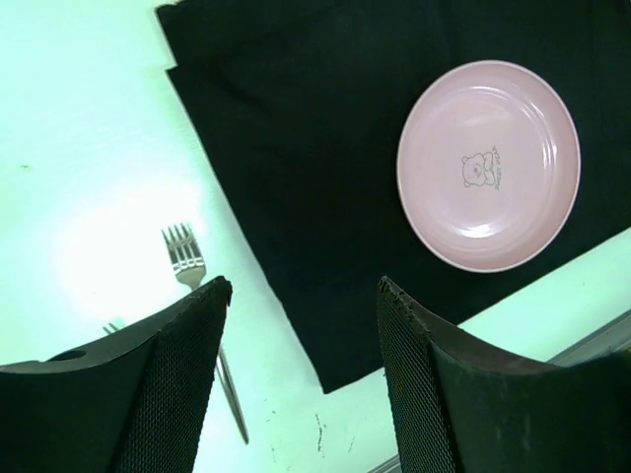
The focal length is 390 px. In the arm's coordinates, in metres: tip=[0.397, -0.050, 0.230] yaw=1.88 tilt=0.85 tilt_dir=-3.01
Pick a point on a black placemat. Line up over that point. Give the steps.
Black placemat: at (299, 108)
Spot straight below the gripper: (264, 247)
Gap right in the image ≈ 0.031 m
Gap up in the image ≈ 0.126 m
Image right, in the arm's axes = (cos(yaw), sin(yaw)) = (cos(1.88), sin(1.88)) = (-0.304, 0.953)
Image up, in the arm's axes = (-sin(yaw), cos(yaw)) = (-0.953, -0.304)
Move = gap right × image right + gap up × image up = 0.031 × (-0.304, 0.953) + 0.126 × (-0.953, -0.304) = (-0.130, -0.009) m
Target = tip + move = (0.397, -0.050) + (-0.130, -0.009) = (0.267, -0.059) m
Length of the move = √((-0.130)² + (-0.009)²) = 0.130 m
Lined up before the move (within 0.02 m)? 0.130 ≥ 0.02, so no
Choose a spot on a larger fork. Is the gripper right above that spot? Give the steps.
Larger fork: at (189, 266)
Spot straight below the gripper: (264, 247)
Gap right in the image ≈ -0.066 m
Gap up in the image ≈ -0.017 m
Image right, in the arm's axes = (cos(yaw), sin(yaw)) = (cos(1.88), sin(1.88)) = (-0.304, 0.953)
Image up, in the arm's axes = (-sin(yaw), cos(yaw)) = (-0.953, -0.304)
Move = gap right × image right + gap up × image up = -0.066 × (-0.304, 0.953) + (-0.017) × (-0.953, -0.304) = (0.036, -0.058) m
Target = tip + move = (0.397, -0.050) + (0.036, -0.058) = (0.433, -0.108) m
Length of the move = √(0.036² + (-0.058)²) = 0.068 m
Lined up (within 0.02 m)? 0.068 ≥ 0.02, so no
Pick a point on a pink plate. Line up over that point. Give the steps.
Pink plate: at (489, 162)
Spot straight below the gripper: (264, 247)
Gap right in the image ≈ 0.227 m
Gap up in the image ≈ 0.087 m
Image right, in the arm's axes = (cos(yaw), sin(yaw)) = (cos(1.88), sin(1.88)) = (-0.304, 0.953)
Image up, in the arm's axes = (-sin(yaw), cos(yaw)) = (-0.953, -0.304)
Move = gap right × image right + gap up × image up = 0.227 × (-0.304, 0.953) + 0.087 × (-0.953, -0.304) = (-0.152, 0.190) m
Target = tip + move = (0.397, -0.050) + (-0.152, 0.190) = (0.245, 0.140) m
Length of the move = √((-0.152)² + 0.190²) = 0.243 m
Lined up before the move (within 0.02 m)? 0.243 ≥ 0.02, so no
